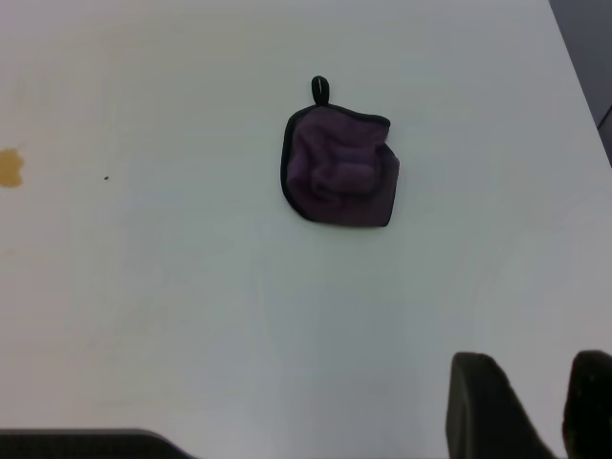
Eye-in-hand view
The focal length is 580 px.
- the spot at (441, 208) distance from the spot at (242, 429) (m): 0.28
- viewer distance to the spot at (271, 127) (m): 0.62
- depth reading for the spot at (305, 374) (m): 0.48
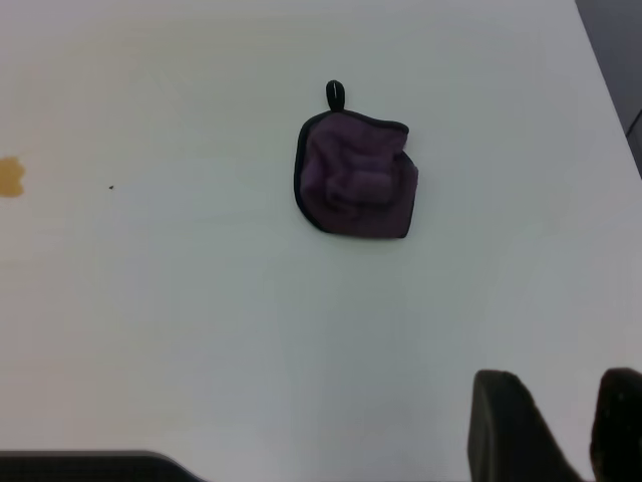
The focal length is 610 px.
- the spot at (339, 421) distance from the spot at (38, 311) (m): 0.26
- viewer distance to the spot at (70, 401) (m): 0.47
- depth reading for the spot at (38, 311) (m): 0.51
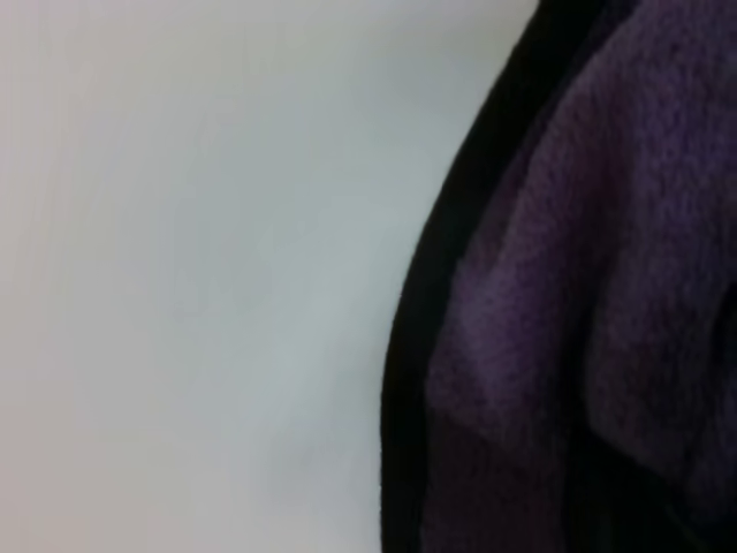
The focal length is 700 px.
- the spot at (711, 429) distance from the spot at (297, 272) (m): 0.07
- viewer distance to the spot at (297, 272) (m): 0.13
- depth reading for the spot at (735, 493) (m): 0.10
